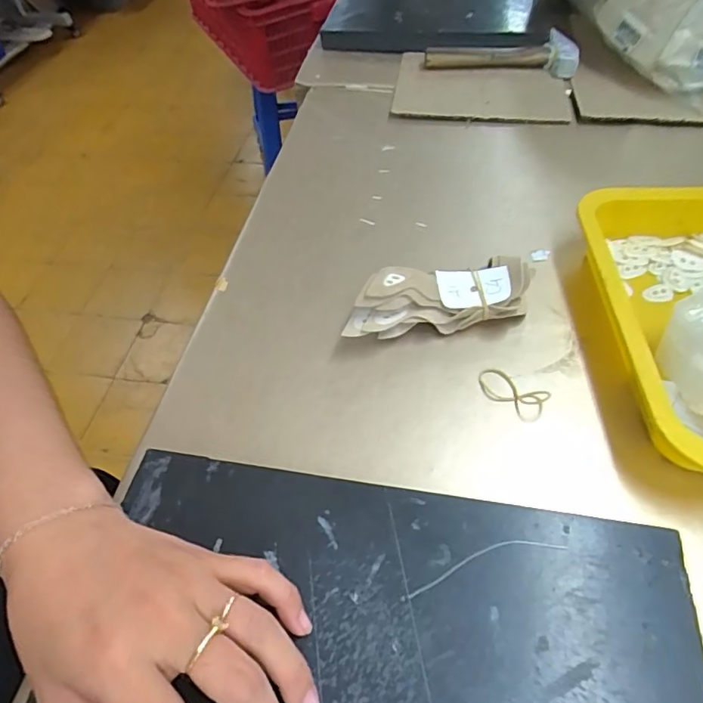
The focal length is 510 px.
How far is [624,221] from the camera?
425 mm

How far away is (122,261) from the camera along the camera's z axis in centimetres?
157.6

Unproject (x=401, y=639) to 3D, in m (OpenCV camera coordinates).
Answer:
(0.024, 0.137, 0.244)

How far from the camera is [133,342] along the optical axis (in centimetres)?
136.6

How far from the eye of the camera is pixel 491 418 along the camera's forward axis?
1.127 feet

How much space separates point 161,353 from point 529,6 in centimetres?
107.5

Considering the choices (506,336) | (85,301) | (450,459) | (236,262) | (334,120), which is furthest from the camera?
(85,301)

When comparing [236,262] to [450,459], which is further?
[236,262]

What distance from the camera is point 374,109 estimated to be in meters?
0.619

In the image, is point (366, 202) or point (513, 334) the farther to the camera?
point (366, 202)

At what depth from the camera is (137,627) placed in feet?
0.652

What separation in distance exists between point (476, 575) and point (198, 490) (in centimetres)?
16.1

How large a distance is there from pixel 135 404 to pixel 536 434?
1.103m

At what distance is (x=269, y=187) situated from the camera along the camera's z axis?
1.705 ft

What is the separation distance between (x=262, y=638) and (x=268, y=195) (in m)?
0.409

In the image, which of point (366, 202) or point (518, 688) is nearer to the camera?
point (518, 688)

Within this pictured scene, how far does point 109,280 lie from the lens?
1534mm

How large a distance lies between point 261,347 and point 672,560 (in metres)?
0.290

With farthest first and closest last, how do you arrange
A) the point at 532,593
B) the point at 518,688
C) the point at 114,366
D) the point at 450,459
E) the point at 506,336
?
the point at 114,366
the point at 506,336
the point at 450,459
the point at 532,593
the point at 518,688

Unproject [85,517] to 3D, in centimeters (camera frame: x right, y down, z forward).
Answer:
(-12.7, 7.9, 24.4)

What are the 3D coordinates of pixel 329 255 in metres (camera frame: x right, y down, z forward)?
(-0.020, -0.085, 0.456)

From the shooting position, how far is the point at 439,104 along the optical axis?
1.931ft

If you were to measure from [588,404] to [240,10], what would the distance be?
1.200 metres
